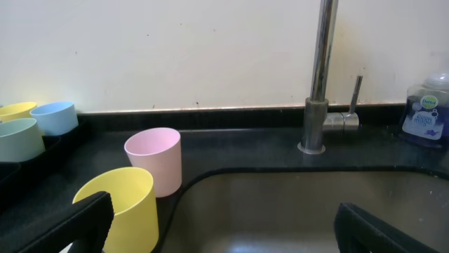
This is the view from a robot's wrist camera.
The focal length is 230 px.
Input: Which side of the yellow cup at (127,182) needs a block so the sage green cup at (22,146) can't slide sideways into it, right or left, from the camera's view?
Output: Left
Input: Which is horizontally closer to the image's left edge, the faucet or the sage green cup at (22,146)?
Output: The sage green cup
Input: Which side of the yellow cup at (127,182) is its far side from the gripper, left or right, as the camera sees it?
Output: Left
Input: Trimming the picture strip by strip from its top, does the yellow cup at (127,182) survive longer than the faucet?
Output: Yes
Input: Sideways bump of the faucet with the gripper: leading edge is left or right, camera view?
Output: Right
